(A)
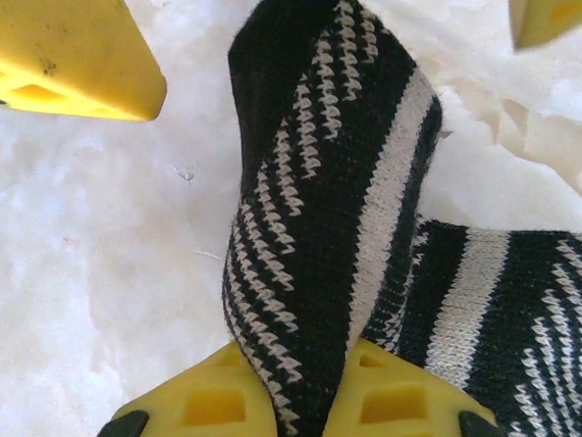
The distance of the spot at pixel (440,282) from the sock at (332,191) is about 2.1 in.
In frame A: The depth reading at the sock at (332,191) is 3.0 in.
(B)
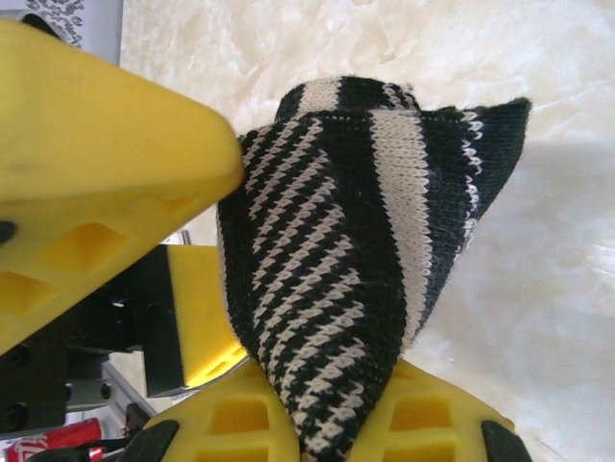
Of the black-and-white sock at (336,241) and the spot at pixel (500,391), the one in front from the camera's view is the black-and-white sock at (336,241).
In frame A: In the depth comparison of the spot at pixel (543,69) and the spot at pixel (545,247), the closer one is the spot at pixel (545,247).
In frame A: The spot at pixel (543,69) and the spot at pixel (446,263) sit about 3.7 in from each other.
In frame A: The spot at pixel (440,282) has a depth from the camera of 4.4 in.
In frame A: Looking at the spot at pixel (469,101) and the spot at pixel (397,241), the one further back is the spot at pixel (469,101).
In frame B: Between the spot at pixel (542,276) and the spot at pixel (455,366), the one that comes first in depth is the spot at pixel (542,276).
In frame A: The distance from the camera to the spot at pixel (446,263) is 4.5 in.
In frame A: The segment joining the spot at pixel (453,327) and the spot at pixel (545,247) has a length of 1.3 in.
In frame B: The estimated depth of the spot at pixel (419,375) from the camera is 3.0 in.
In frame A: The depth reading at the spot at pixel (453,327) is 4.2 in.
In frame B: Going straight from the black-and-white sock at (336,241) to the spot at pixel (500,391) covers 6.1 in.
